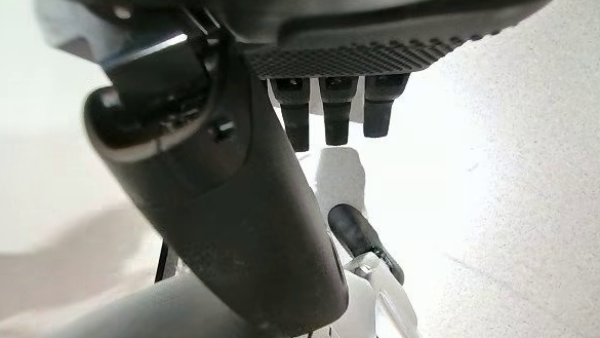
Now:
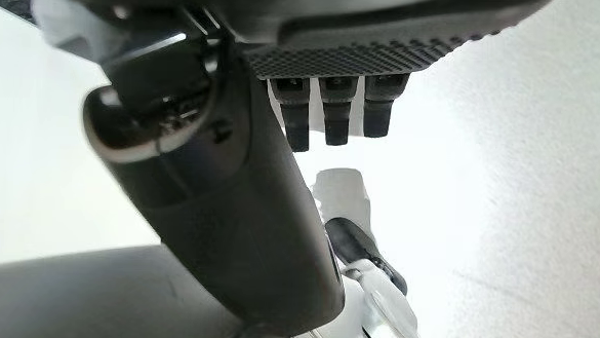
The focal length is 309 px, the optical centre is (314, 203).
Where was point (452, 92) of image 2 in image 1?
[469, 86]
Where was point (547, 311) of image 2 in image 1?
[538, 308]
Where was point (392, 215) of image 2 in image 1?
[397, 206]
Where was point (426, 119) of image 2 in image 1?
[440, 112]
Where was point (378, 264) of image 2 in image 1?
[380, 254]
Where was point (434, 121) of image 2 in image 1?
[448, 114]
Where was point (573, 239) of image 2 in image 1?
[572, 242]
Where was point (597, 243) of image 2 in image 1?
[595, 247]
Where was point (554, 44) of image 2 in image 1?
[578, 42]
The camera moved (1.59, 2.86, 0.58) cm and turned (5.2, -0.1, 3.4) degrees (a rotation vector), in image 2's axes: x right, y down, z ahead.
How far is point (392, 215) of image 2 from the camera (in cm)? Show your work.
Same point in image 1: (397, 206)
Lens distortion: small
With the camera's turn undone = (397, 206) rotated by (-5.2, 0.1, -3.4) degrees = (399, 229)
Parallax in y = 229 - 215 = 14 px
Pixels from centre = 229 - 203 = 26 px
Depth = (focal length * move down - pixels from centre * move ahead) / parallax = (309 * 2.86 - 26 * 0.58) / 14 = (883.74 - 15.08) / 14 = 868.66 / 14 = 62.0 cm
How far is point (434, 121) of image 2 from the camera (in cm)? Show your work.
Same point in image 1: (448, 114)
Lens distortion: small
With the camera's turn undone = (448, 114) rotated by (-5.2, 0.1, -3.4) degrees = (441, 136)
Parallax in y = 136 - 121 = 15 px
Pixels from centre = 136 - 203 = -67 px
Depth = (focal length * move down - pixels from centre * move ahead) / parallax = (309 * 2.86 - (-67) * 0.58) / 15 = (883.74 - (-38.86)) / 15 = 922.6 / 15 = 61.5 cm
